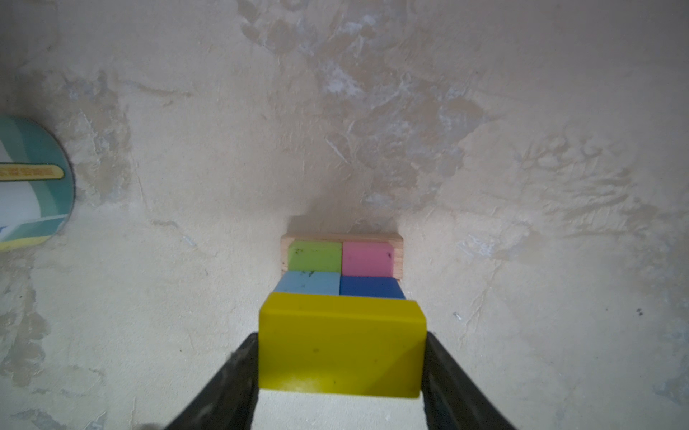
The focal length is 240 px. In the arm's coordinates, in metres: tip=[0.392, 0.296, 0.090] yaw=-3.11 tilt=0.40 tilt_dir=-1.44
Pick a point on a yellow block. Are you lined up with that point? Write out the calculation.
Yellow block: pixel (336, 344)
Spot straight below the gripper: (338, 350)
Error right in the image ~ 0.000 m
Error up in the image ~ 0.006 m
Image right, in the arm's axes = (cos(yaw), sin(yaw)) = (cos(-3.11), sin(-3.11)) = (-1.000, -0.032)
Image up, in the arm's axes = (-sin(yaw), cos(yaw)) = (0.032, -1.000)
Move = error right * image right + error up * image up = 0.000 * (-1.000, -0.032) + 0.006 * (0.032, -1.000) = (0.000, -0.006) m
Goal = tip + move = (0.392, 0.296) + (0.000, -0.006) = (0.392, 0.290) m
Length of the move = sqrt(0.000**2 + (-0.006)**2) = 0.006 m
Lined up (within 0.02 m)? 0.006 < 0.02, so yes
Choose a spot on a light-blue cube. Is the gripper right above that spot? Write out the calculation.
Light-blue cube: pixel (307, 282)
Spot straight below the gripper: (338, 350)
Error right in the image ~ -0.015 m
Error up in the image ~ 0.016 m
Image right, in the arm's axes = (cos(yaw), sin(yaw)) = (cos(-3.11), sin(-3.11)) = (-1.000, -0.032)
Image up, in the arm's axes = (-sin(yaw), cos(yaw)) = (0.032, -1.000)
Move = error right * image right + error up * image up = -0.015 * (-1.000, -0.032) + 0.016 * (0.032, -1.000) = (0.016, -0.016) m
Goal = tip + move = (0.392, 0.296) + (0.016, -0.016) = (0.408, 0.280) m
Length of the move = sqrt(0.016**2 + (-0.016)**2) = 0.023 m
Lined up (within 0.02 m)? 0.023 >= 0.02, so no
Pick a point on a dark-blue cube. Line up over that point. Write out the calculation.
Dark-blue cube: pixel (355, 285)
Spot straight below the gripper: (338, 350)
Error right in the image ~ 0.007 m
Error up in the image ~ 0.014 m
Image right, in the arm's axes = (cos(yaw), sin(yaw)) = (cos(-3.11), sin(-3.11)) = (-1.000, -0.032)
Image up, in the arm's axes = (-sin(yaw), cos(yaw)) = (0.032, -1.000)
Move = error right * image right + error up * image up = 0.007 * (-1.000, -0.032) + 0.014 * (0.032, -1.000) = (-0.007, -0.014) m
Goal = tip + move = (0.392, 0.296) + (-0.007, -0.014) = (0.385, 0.282) m
Length of the move = sqrt((-0.007)**2 + (-0.014)**2) = 0.016 m
Lined up before the move (within 0.02 m)? 0.016 < 0.02, so yes
